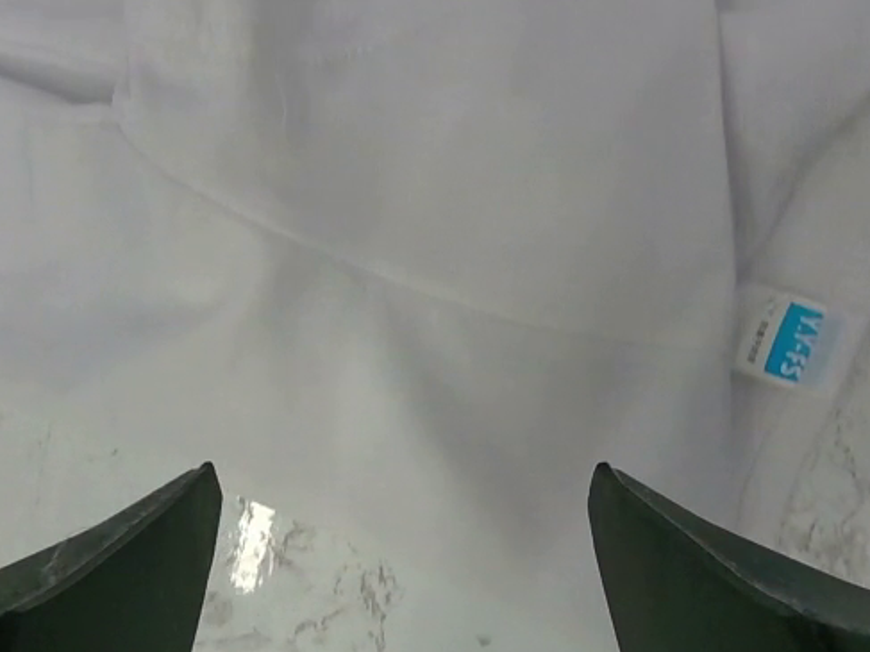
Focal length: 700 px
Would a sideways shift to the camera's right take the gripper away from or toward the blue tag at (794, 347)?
toward
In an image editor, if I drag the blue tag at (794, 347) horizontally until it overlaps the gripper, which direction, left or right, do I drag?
left
